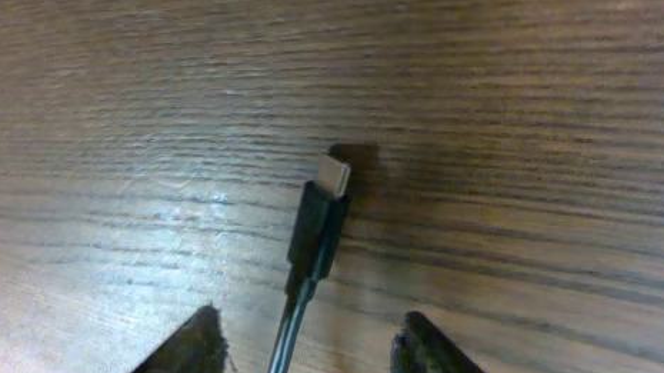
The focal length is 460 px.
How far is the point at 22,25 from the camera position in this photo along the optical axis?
0.126m

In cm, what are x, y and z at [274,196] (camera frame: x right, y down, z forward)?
(-1.4, 0.2, 11.1)

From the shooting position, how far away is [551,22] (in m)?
0.075

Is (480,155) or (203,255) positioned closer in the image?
(480,155)

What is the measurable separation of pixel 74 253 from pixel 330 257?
0.332 feet

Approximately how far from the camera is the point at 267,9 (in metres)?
0.094

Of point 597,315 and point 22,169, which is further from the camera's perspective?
point 22,169

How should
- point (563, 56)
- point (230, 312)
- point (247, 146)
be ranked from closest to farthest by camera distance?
point (563, 56), point (247, 146), point (230, 312)

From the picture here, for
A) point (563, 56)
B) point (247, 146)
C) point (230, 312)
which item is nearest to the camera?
point (563, 56)

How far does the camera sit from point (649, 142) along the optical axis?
3.02 inches

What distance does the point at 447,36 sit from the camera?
0.083 meters

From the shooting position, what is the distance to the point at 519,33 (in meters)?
0.078

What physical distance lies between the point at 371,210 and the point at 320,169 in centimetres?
1.5

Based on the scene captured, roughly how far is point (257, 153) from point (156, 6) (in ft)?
0.138

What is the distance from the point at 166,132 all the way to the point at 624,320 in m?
0.109

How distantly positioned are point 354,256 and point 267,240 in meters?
0.023

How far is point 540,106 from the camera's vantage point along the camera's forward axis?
8.1 cm

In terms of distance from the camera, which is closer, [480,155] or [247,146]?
[480,155]

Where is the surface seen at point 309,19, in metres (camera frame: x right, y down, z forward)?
(-0.005, -0.034, 0.092)

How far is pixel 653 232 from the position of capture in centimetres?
8.2

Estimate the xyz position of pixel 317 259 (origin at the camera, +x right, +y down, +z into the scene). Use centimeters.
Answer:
(-0.3, 1.6, 10.2)

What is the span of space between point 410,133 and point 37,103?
11.4 centimetres

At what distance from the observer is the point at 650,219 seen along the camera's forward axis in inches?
3.19
